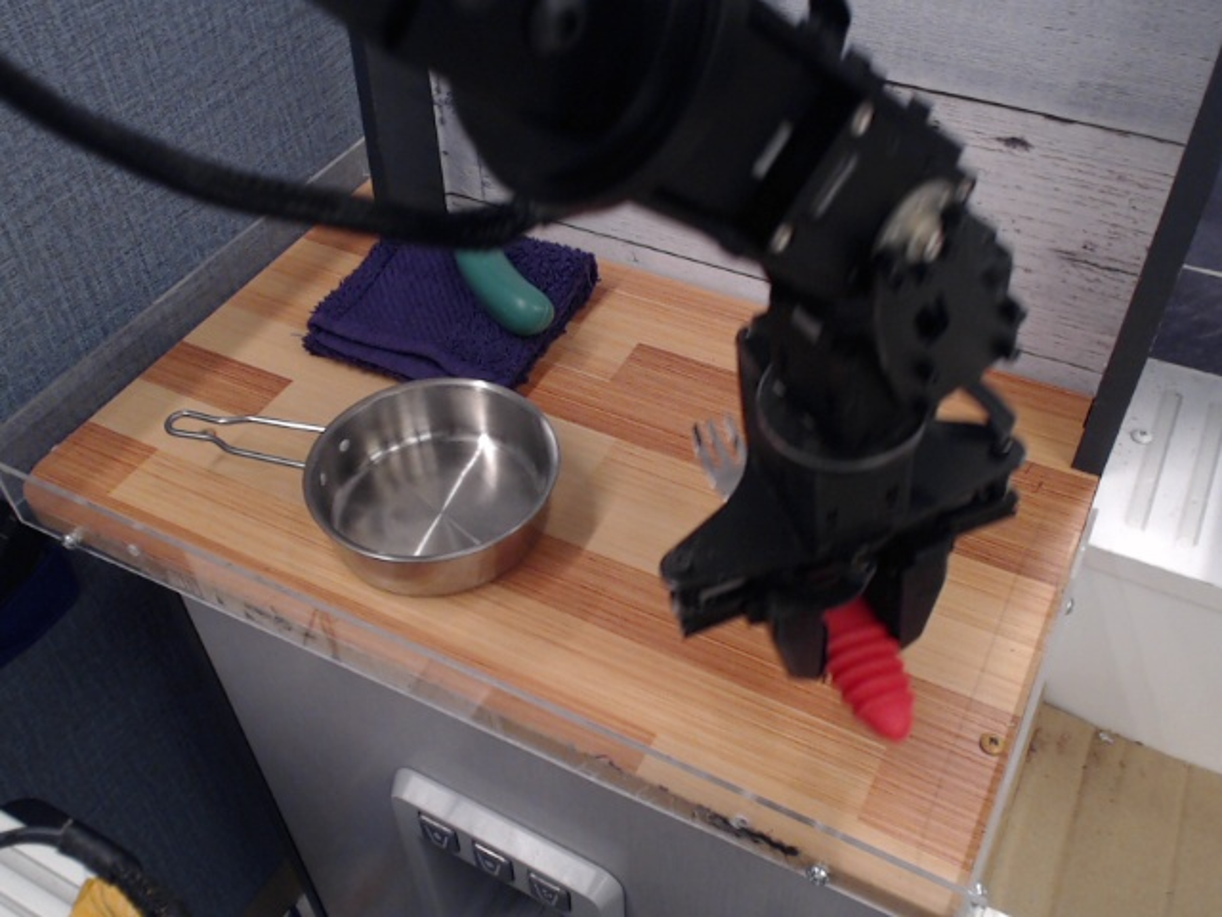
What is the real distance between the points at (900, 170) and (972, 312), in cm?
5.2
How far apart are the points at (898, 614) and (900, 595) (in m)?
0.01
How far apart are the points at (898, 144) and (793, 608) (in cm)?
15.0
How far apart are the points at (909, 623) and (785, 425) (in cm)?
10.3
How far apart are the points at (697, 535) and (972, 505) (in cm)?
7.9
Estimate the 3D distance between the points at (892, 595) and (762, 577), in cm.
5.5
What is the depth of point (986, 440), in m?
0.31
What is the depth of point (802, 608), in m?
0.31
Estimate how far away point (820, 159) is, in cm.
18.7
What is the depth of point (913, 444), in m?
0.27
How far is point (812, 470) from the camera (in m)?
0.27
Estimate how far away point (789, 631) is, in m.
0.32
